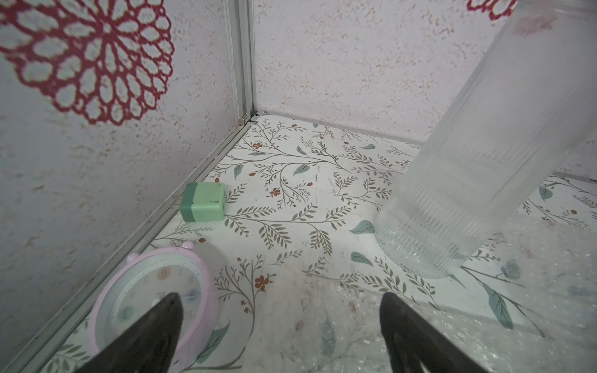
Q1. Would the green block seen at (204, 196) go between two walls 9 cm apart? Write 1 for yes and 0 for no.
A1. 1

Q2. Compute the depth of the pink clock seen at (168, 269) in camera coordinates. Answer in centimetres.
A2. Approximately 17.9 cm

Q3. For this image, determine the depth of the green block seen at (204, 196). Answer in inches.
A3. Approximately 9.2 in

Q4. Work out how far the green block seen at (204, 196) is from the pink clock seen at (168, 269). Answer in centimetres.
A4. Approximately 7.8 cm

